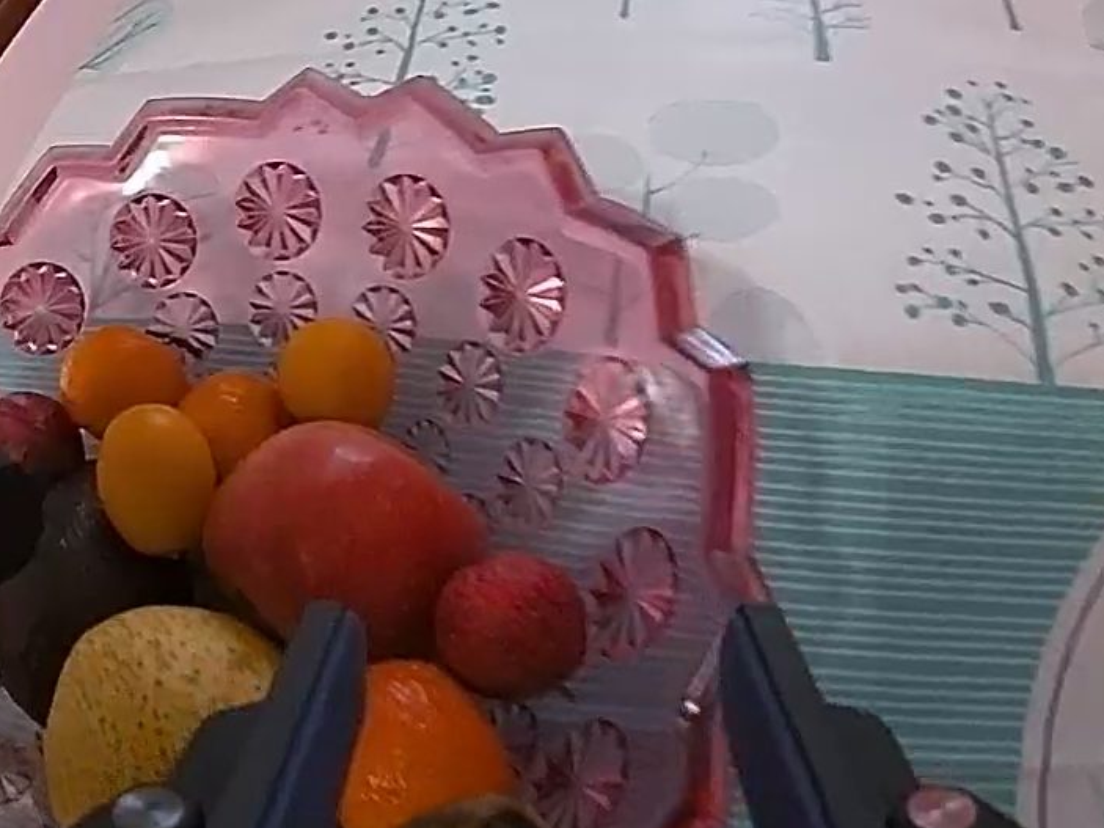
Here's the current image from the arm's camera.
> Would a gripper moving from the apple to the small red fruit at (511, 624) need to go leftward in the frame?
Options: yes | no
no
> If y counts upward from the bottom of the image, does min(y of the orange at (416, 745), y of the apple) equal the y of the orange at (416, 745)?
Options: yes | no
yes
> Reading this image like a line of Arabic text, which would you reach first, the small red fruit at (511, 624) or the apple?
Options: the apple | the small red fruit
the small red fruit
